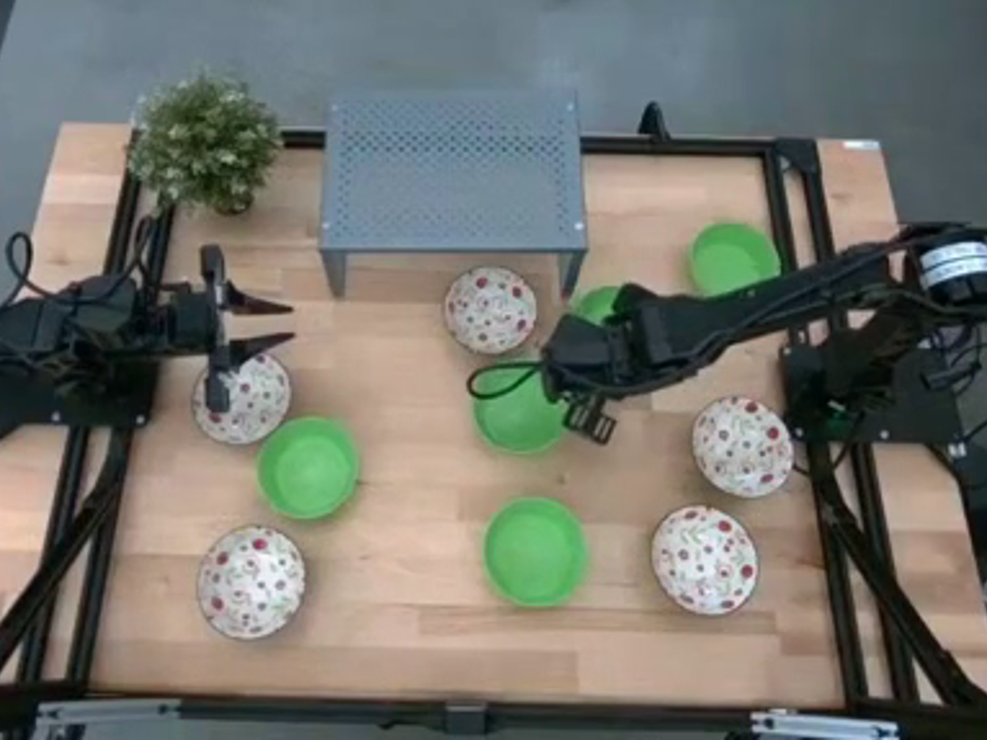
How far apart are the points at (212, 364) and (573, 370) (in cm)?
38.3
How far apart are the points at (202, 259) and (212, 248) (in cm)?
1.6
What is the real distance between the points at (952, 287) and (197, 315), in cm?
69.6
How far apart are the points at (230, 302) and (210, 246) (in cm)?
6.8
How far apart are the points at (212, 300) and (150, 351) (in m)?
0.084
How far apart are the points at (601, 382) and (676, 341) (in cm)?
9.9
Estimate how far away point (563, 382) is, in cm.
81.7
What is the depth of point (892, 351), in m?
0.830
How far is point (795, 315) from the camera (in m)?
0.706
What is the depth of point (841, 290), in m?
0.688
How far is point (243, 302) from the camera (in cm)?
91.1
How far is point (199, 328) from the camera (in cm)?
83.6
